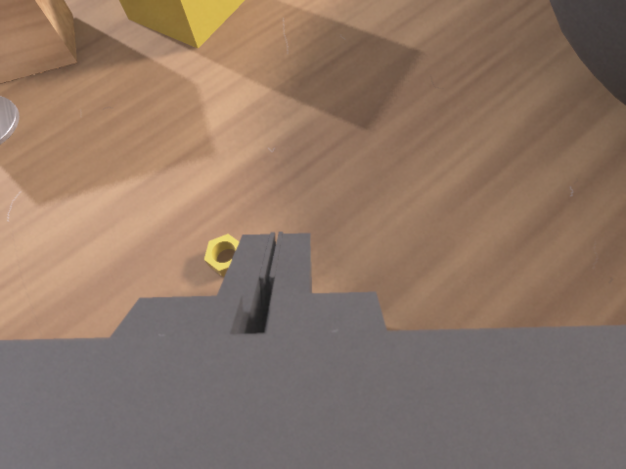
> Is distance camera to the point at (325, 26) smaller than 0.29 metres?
Yep
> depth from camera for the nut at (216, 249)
Approximately 0.13 metres
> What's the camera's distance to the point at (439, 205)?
Approximately 0.13 metres
